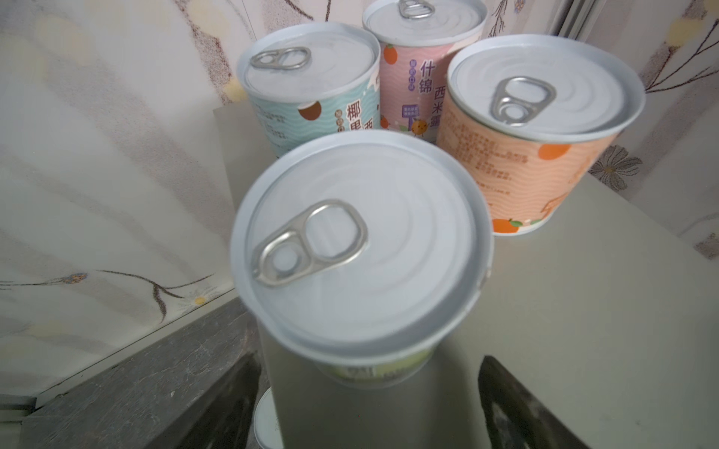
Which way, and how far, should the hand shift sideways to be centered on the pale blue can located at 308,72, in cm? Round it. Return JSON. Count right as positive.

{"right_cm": -3}

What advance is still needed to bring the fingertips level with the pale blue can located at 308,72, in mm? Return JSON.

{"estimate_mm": 83}

